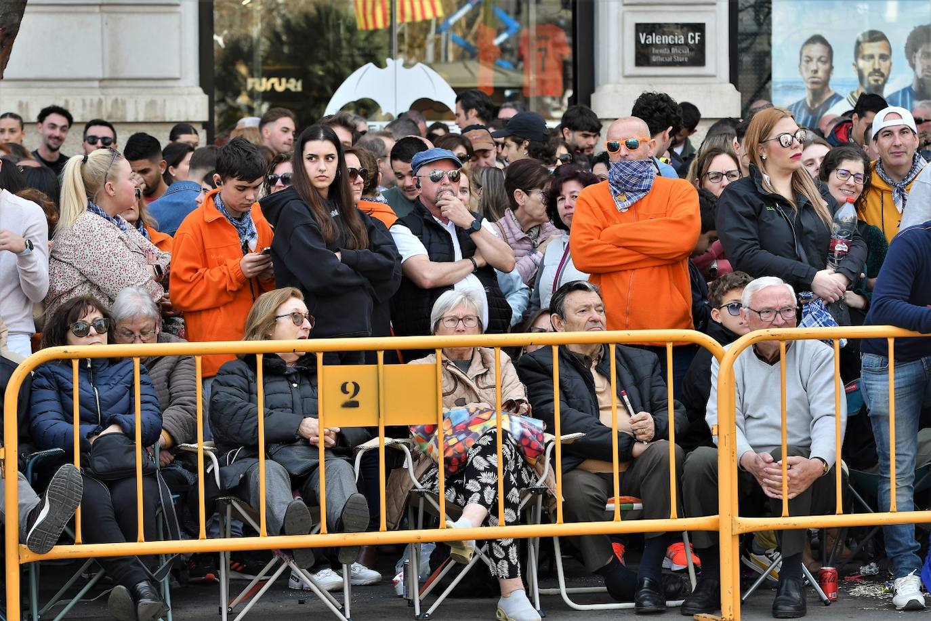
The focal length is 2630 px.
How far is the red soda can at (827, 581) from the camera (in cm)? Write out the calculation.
Edge pixels: (830, 566), (831, 601)
Physical size ≈ 17.0 cm
Size in the image = √((831 − 830)² + (601 − 566)²) = 35 px
Distance from the camera = focal length × physical size ÷ size in the image = 2630 × 17.0 ÷ 35 = 1277.4 cm
